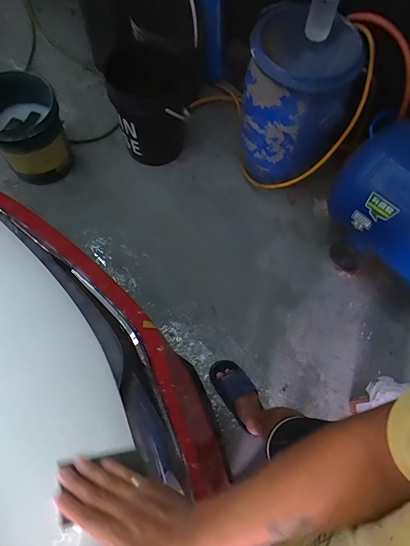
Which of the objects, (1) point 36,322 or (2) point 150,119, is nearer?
(1) point 36,322

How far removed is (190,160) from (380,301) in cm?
109.4

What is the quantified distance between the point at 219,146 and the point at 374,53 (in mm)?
740

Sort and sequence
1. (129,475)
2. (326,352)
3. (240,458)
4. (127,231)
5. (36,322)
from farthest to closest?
1. (127,231)
2. (326,352)
3. (240,458)
4. (36,322)
5. (129,475)

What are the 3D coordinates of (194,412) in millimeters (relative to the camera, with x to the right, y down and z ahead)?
(-22, 301, 751)

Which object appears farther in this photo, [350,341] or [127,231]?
[127,231]

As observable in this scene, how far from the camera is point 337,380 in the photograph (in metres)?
1.311

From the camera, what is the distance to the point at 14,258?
2.025 ft

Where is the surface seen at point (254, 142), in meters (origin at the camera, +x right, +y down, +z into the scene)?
(0.208, -0.547, 1.512)

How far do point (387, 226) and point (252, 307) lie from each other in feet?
1.854

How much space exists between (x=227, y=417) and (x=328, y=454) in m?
0.938

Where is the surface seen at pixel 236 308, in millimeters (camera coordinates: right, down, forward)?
(128, 147, 1422)

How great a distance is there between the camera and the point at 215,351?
52.55 inches

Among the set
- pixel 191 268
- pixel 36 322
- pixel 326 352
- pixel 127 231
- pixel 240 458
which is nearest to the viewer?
pixel 36 322

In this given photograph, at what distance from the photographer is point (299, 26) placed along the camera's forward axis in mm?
1350

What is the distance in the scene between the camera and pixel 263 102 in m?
1.332

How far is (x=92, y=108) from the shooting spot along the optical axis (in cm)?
188.0

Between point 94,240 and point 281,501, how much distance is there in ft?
4.371

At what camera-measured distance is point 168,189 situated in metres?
1.785

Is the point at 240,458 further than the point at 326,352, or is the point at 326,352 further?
the point at 326,352

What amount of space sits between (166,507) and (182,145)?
1.604m

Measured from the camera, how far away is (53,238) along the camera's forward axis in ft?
3.148

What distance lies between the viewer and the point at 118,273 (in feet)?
4.651
